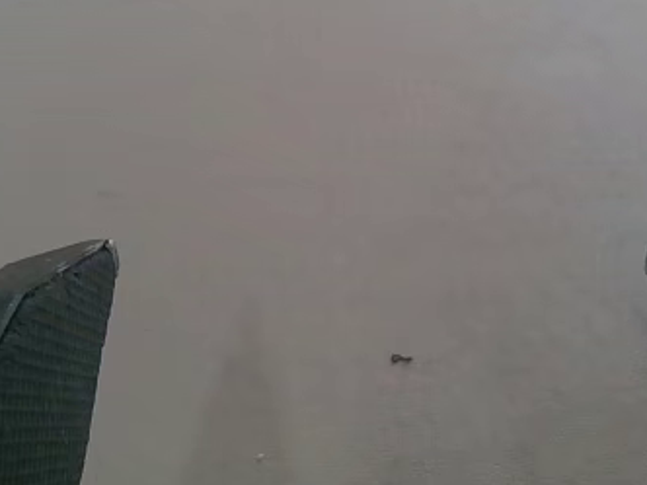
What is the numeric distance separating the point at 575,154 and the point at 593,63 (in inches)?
1.61

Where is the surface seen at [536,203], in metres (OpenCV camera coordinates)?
(0.052, -0.010, 0.189)

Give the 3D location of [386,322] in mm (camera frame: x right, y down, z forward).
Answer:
(14, 18, 171)

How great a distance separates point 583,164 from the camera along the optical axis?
0.196 metres

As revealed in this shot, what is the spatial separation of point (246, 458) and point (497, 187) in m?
0.092

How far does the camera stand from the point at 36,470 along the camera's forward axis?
0.075 metres

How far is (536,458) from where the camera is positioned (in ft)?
0.471

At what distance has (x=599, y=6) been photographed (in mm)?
243

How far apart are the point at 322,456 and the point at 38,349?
0.289ft

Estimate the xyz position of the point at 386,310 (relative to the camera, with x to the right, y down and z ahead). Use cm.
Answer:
(1.4, 1.5, 17.3)

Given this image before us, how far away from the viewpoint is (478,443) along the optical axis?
0.148 meters

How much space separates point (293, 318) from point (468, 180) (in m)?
0.059

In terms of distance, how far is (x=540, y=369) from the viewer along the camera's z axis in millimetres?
156

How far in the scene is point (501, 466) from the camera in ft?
0.473

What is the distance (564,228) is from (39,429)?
13.8cm

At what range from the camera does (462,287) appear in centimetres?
17.4

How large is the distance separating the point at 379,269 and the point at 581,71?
9.3 centimetres

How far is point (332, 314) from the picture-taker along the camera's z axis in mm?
175
